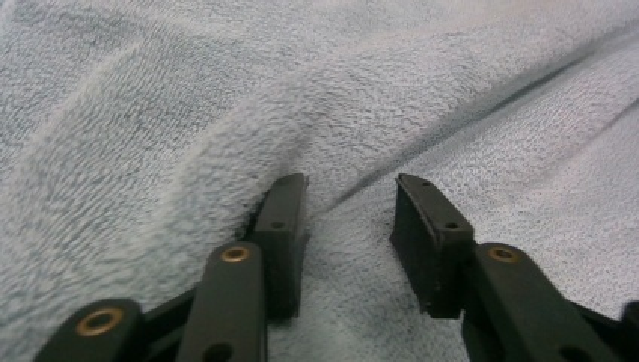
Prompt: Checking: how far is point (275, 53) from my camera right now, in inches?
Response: 6.0 in

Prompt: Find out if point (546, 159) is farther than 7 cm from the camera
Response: Yes

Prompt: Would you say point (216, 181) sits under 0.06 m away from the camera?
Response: No

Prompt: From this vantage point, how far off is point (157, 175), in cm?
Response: 9.4 cm

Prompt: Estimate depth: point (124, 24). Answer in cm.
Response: 13.0 cm

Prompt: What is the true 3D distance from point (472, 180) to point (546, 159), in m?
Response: 0.049 m

